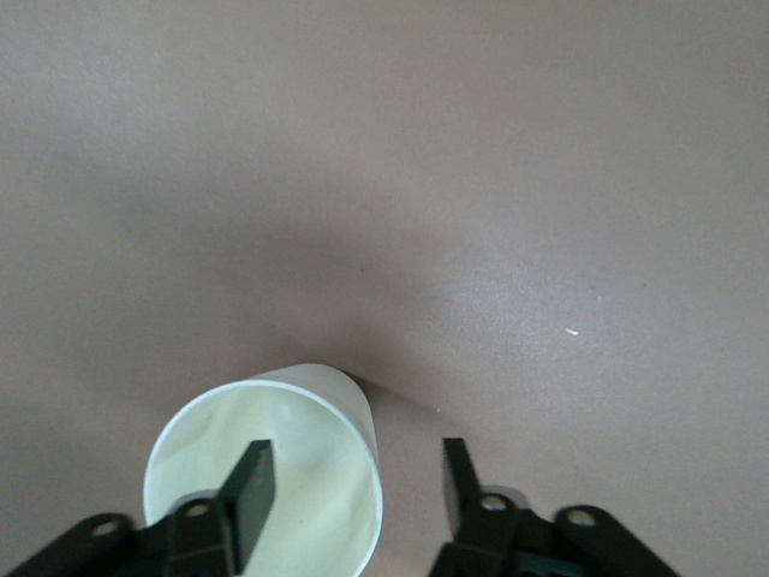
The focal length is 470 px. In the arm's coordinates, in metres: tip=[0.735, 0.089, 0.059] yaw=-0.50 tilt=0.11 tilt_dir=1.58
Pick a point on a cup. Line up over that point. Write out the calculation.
Cup: at (201, 444)
Going straight down, the gripper lands at: (367, 422)
Offset right in the picture ~ -0.056 m
Offset up in the picture ~ 0.005 m, ignoring height (the point only appears below the landing spot because of the viewpoint)
Picture right, in the arm's axes = (cos(yaw), sin(yaw)) = (cos(-0.50), sin(-0.50)) = (0.878, -0.479)
Picture up, in the arm's axes = (-sin(yaw), cos(yaw)) = (0.479, 0.878)
Move = offset right * picture right + offset up * picture up = -0.056 * (0.878, -0.479) + 0.005 * (0.479, 0.878) = (-0.047, 0.031) m
Target = tip + move = (0.735, 0.089) + (-0.047, 0.031) = (0.688, 0.120) m
Distance to move = sqrt((-0.047)**2 + 0.031**2) = 0.056 m
Lined up before the move (within 0.02 m)? 0.056 >= 0.02, so no
